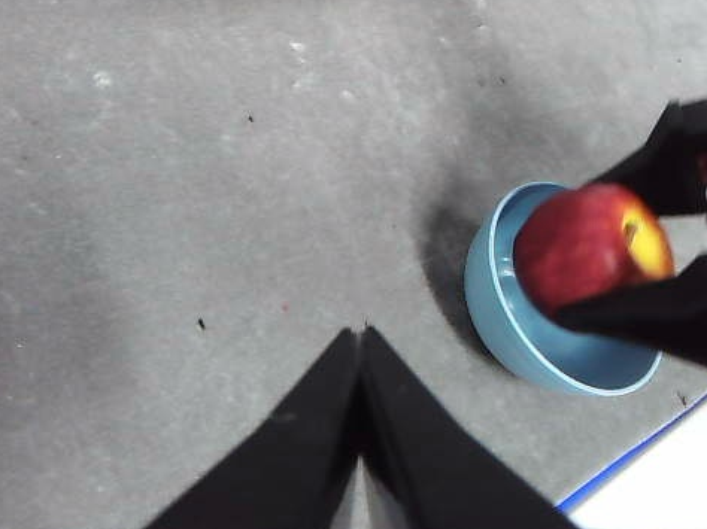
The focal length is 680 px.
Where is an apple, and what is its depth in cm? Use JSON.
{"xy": [592, 240], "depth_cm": 33.0}
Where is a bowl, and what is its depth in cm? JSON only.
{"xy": [619, 368], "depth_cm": 37.1}
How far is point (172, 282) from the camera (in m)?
0.321
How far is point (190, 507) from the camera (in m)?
0.072
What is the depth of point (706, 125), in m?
0.343
